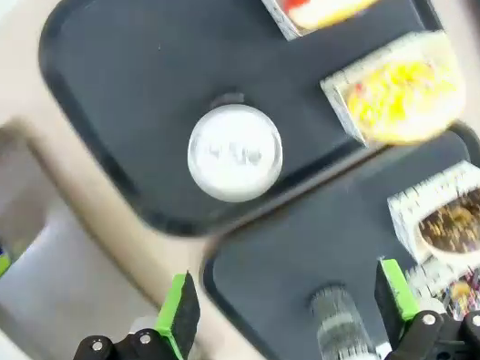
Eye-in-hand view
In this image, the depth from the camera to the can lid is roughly 6.7 inches.
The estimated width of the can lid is 2.0 inches.
